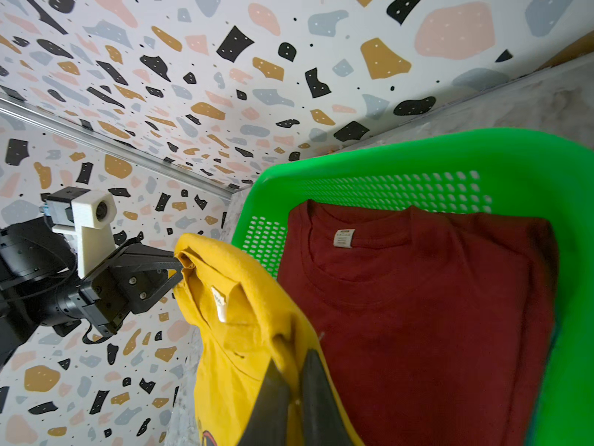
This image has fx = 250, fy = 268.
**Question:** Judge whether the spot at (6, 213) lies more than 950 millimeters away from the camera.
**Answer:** Nope

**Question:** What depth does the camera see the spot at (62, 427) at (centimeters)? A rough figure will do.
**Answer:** 60 centimeters

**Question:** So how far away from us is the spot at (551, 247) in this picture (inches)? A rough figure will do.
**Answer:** 5 inches

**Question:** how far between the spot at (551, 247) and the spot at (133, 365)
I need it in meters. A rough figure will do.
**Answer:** 0.87 meters

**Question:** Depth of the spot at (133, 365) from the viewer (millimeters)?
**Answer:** 679 millimeters

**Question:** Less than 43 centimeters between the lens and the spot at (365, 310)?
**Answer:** Yep

